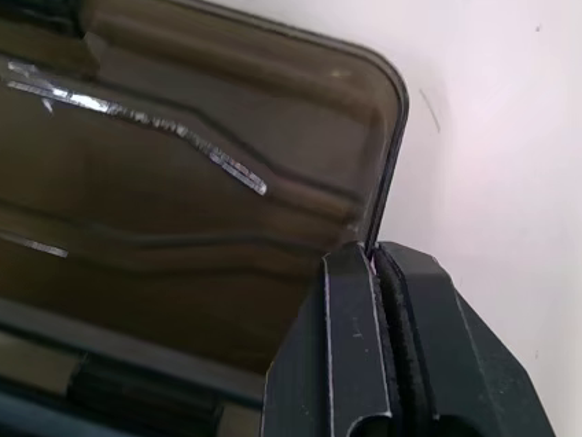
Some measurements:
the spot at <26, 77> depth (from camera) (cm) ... 13.2
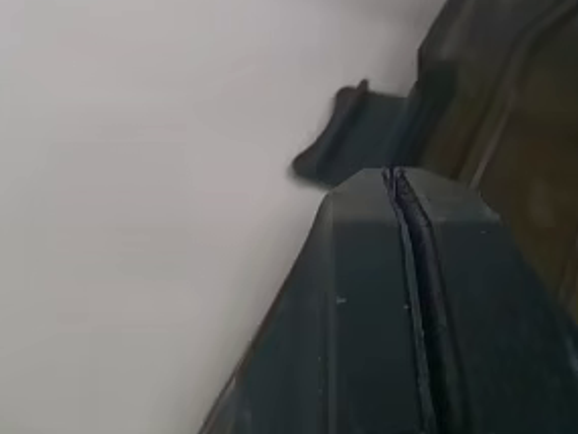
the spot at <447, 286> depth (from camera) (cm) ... 6.7
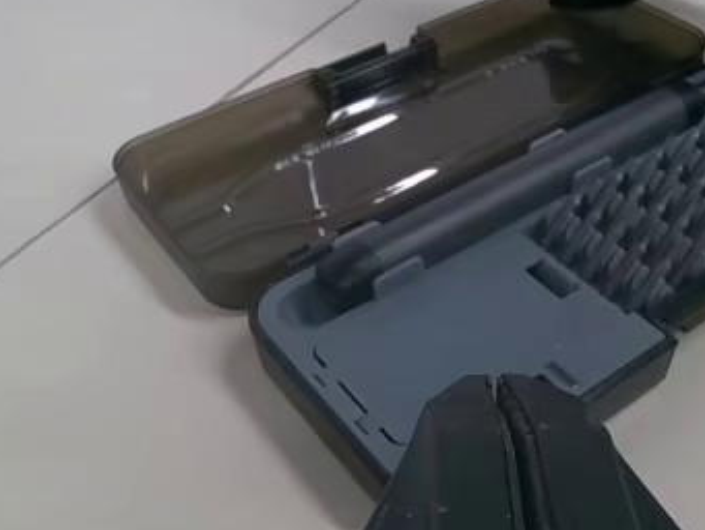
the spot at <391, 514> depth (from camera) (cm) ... 7.0
